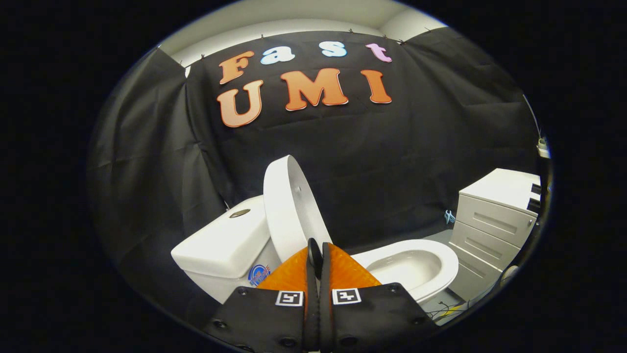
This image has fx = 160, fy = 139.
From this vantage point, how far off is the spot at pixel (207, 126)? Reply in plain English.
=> In camera coordinates, the spot at pixel (207, 126) has a depth of 83.9 centimetres.
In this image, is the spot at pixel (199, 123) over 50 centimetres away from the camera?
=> yes
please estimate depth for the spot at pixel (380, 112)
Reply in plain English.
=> From where the picture was taken, the spot at pixel (380, 112) is about 89.5 centimetres away.
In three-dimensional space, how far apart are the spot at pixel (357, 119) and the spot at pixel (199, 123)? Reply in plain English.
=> Straight-line distance, the spot at pixel (357, 119) to the spot at pixel (199, 123): 107.5 centimetres.
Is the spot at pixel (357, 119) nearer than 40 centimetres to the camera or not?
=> no
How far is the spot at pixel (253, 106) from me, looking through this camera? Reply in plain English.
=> From the lens, the spot at pixel (253, 106) is about 83.5 centimetres away.
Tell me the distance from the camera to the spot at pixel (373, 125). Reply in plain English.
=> From the viewpoint of this photo, the spot at pixel (373, 125) is 91.4 centimetres away.
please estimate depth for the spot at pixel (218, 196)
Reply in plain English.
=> The scene depth at the spot at pixel (218, 196) is 98.4 centimetres.
